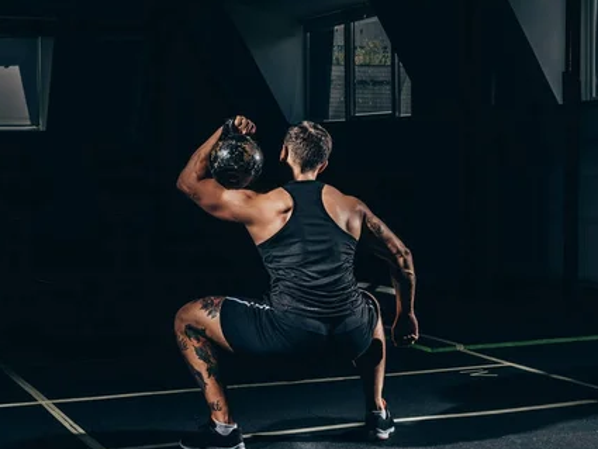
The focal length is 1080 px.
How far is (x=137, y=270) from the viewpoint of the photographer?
41.3 ft

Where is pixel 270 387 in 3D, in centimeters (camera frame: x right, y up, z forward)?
(-16, -92, 608)

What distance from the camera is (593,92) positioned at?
36.9 feet

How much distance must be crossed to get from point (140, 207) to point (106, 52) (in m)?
5.46

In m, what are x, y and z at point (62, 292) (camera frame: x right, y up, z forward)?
(-2.36, -0.67, 10.69)

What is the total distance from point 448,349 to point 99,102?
13.3 m

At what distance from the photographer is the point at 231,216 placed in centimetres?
443

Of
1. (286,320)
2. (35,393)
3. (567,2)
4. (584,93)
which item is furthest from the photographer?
(584,93)

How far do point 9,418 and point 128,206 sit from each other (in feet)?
31.1

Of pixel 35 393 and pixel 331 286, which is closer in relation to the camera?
pixel 331 286

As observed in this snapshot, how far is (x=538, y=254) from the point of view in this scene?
11.5m

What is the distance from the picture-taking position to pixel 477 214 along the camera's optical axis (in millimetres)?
10749

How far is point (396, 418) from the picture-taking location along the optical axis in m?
5.31

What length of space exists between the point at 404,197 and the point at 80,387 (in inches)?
275

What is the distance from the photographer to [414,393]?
5.94 metres

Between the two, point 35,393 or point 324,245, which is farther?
point 35,393

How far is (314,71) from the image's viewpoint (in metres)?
16.8

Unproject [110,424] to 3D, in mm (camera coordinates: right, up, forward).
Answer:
(-910, -965, 5173)

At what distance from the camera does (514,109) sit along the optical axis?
11.9 metres

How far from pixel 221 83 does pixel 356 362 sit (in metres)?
13.5

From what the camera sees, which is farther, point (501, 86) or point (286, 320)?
point (501, 86)

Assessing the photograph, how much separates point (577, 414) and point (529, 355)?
1824 mm

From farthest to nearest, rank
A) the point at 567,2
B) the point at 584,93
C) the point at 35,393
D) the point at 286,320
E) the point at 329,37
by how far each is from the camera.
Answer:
1. the point at 329,37
2. the point at 584,93
3. the point at 567,2
4. the point at 35,393
5. the point at 286,320
